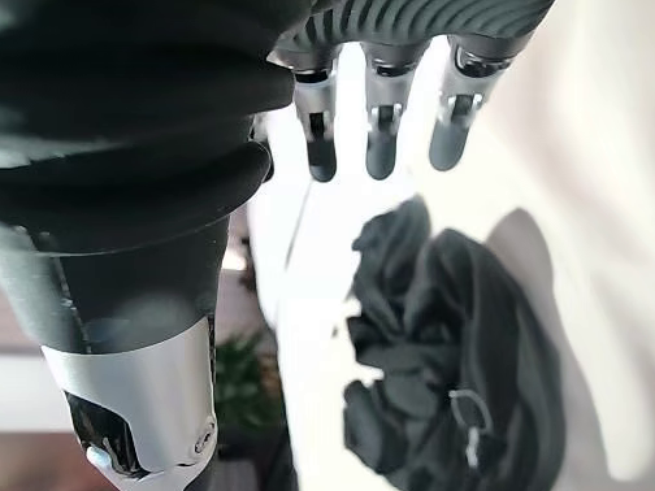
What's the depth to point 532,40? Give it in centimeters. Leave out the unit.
30.9
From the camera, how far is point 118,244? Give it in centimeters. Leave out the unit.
6.0
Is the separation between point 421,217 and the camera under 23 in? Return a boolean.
True
